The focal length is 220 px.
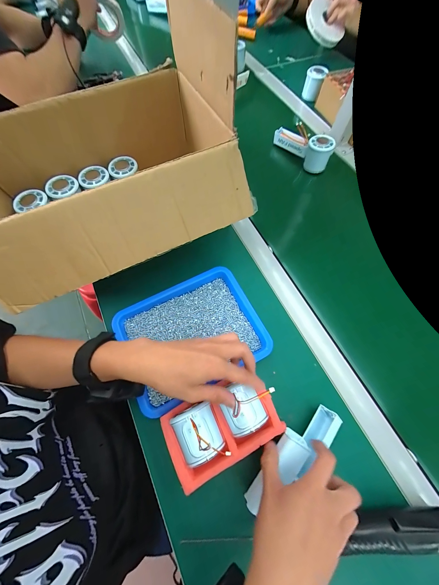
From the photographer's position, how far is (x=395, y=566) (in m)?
0.298

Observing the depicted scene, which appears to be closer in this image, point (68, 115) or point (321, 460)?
point (321, 460)

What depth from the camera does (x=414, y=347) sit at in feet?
2.604

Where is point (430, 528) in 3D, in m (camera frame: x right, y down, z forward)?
(0.244, 0.274, 0.253)

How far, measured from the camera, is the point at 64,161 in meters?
0.472

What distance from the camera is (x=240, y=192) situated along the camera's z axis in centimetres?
33.5

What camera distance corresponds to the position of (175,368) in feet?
0.764

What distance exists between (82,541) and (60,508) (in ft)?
0.130

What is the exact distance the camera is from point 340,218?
2.613ft

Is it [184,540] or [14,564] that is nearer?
[14,564]

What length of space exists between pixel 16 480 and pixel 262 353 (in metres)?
0.310

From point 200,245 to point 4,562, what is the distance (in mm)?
408

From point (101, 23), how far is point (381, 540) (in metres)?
1.372

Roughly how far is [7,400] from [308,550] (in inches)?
12.68

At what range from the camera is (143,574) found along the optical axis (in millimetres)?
492

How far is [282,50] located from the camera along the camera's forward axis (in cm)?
83.7

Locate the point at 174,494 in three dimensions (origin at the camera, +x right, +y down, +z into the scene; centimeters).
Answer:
(-6.2, 27.4, 29.6)

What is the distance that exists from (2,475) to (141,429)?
14.9 centimetres

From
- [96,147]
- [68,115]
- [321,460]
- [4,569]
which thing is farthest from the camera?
[96,147]

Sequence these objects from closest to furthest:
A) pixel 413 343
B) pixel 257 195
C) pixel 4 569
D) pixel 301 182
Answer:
pixel 4 569, pixel 301 182, pixel 257 195, pixel 413 343

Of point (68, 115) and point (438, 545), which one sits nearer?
point (438, 545)

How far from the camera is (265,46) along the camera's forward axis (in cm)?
84.7

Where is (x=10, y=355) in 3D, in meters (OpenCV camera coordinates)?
(-0.260, 0.078, 0.271)
